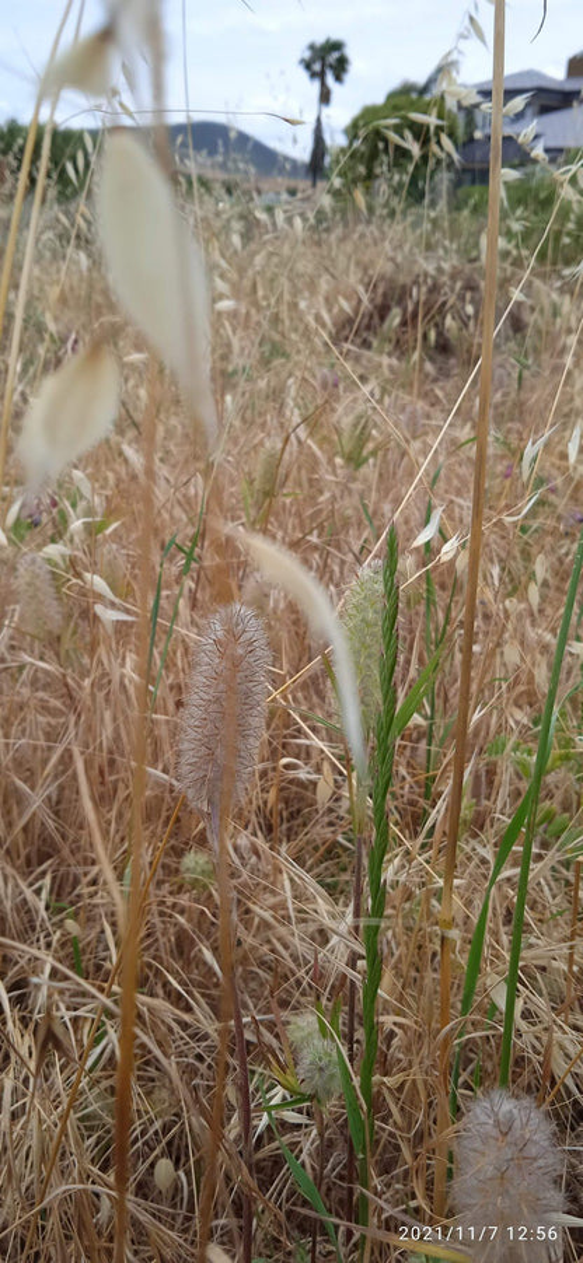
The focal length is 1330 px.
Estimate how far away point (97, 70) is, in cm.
10.4
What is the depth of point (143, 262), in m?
0.10
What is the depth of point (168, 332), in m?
0.10
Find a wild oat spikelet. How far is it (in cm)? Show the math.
Location: (156, 268)
Edge pixels: (114, 133), (212, 447)
Apparent span = sqrt((212 - 114)^2 + (447 - 133)^2) = 329 px
True span ≈ 2.4 cm
Distance from the camera = focal length * true span / apparent span = 1330 * 2.4 / 329 = 9.7 cm
